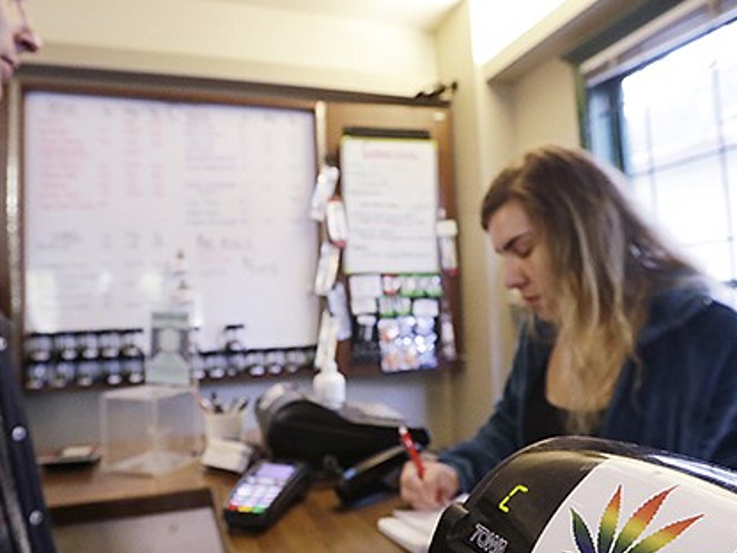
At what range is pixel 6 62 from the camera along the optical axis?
775 mm

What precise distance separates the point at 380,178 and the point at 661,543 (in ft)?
6.05

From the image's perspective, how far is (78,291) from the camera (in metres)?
1.76

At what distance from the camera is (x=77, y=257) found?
1.77 meters

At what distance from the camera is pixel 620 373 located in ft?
3.27

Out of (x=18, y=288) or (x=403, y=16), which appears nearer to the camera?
(x=18, y=288)

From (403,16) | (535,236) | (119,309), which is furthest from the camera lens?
(403,16)

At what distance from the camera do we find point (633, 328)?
3.37ft

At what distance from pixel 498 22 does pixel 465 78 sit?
0.74 feet

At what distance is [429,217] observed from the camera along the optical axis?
2.09 m

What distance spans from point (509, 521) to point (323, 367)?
141cm

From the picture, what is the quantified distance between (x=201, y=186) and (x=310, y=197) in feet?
1.29

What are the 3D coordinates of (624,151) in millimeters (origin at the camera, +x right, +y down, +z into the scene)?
(809, -395, 1734)

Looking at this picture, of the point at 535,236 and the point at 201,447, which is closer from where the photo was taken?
the point at 535,236

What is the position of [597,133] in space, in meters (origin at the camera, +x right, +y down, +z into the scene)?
(0.73, -0.46, 1.76)

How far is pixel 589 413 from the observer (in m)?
1.04

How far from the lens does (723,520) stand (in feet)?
0.89

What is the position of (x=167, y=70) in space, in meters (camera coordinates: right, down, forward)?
(-0.70, -0.71, 1.87)

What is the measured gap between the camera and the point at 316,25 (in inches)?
83.4

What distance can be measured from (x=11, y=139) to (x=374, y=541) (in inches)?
65.7

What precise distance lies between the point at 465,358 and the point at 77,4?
187cm

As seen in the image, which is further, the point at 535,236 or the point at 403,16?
the point at 403,16

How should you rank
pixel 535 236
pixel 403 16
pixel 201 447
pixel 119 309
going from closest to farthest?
1. pixel 535 236
2. pixel 201 447
3. pixel 119 309
4. pixel 403 16
